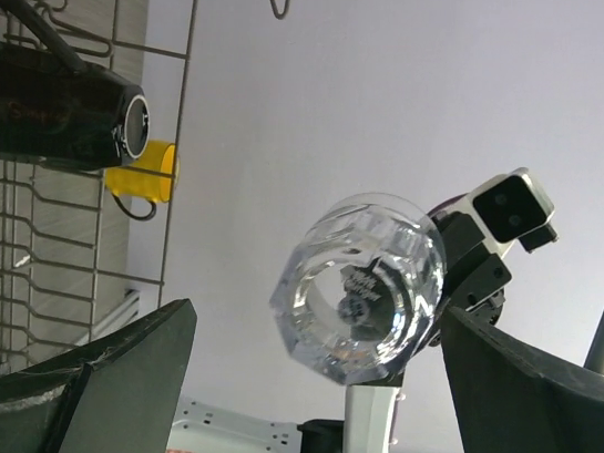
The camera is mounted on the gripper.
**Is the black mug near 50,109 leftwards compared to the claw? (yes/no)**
yes

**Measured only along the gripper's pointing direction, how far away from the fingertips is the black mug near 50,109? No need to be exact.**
Close to 17 cm.

